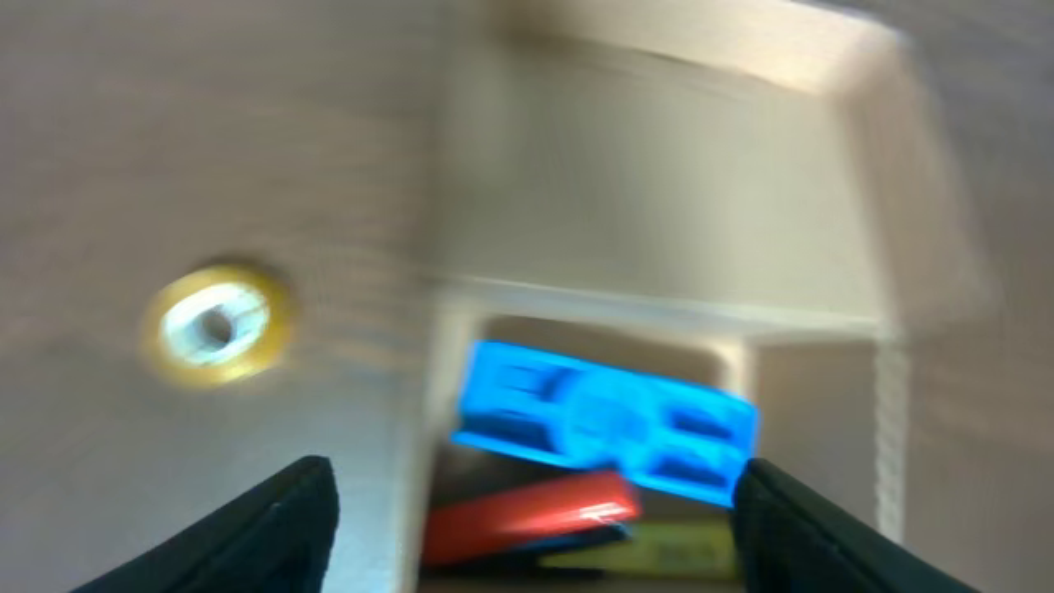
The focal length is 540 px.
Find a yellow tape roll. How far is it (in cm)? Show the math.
Location: (218, 322)
Edges: (144, 326), (290, 326)
Apparent span = 290 - 144 = 146 px
Physical span ≈ 7.0 cm
Distance from the camera = focal length · physical span / apparent span = 540 · 7.0 / 146 = 25.9 cm
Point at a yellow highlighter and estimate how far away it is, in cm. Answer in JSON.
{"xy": [671, 550], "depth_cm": 27.5}
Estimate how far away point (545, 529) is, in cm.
23.4
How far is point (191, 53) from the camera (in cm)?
27.5
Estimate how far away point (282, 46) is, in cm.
28.4
